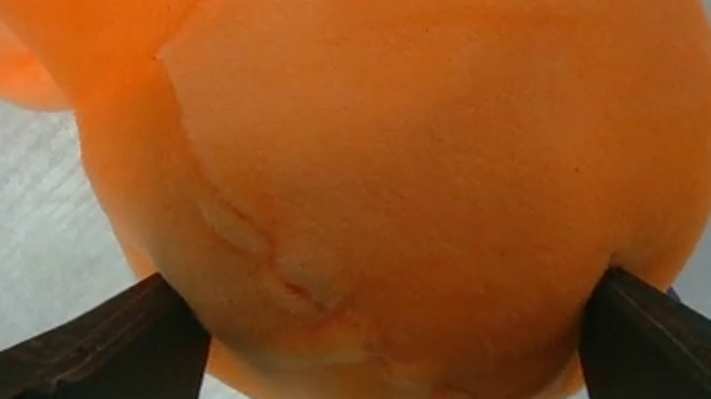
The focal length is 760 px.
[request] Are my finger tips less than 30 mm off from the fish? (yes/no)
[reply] No.
